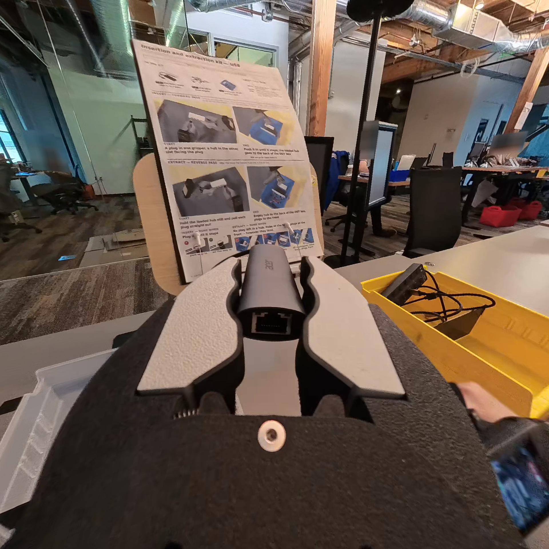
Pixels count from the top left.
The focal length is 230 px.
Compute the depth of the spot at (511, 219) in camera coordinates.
I'd say 365.5 cm.
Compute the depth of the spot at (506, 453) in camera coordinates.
I'd say 14.3 cm.
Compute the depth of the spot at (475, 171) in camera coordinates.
I'd say 341.6 cm.
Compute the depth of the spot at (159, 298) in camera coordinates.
I'd say 188.3 cm.
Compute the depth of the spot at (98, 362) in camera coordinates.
I'd say 31.2 cm.
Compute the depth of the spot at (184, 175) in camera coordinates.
I'd say 37.9 cm.
